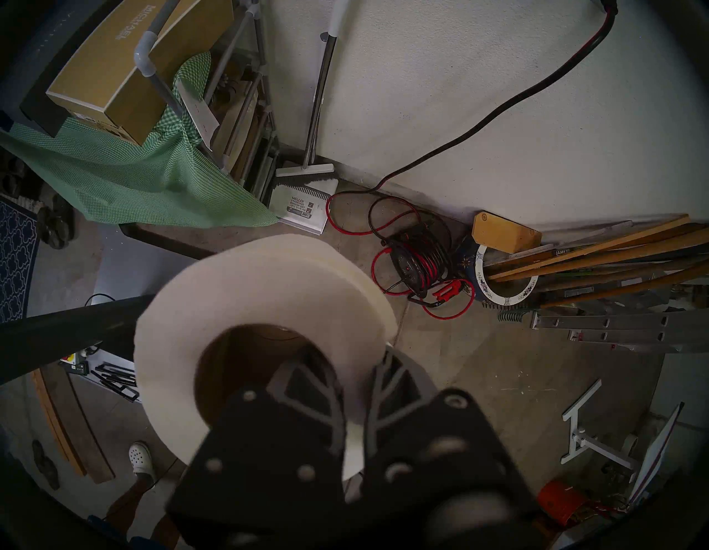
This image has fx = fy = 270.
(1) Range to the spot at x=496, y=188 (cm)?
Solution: 91.2 cm.
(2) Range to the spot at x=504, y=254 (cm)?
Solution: 116.5 cm.
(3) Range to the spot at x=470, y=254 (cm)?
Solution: 114.6 cm.
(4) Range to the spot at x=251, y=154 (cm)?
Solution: 75.6 cm.
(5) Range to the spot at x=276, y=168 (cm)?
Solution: 112.7 cm.
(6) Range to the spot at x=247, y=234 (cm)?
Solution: 122.3 cm.
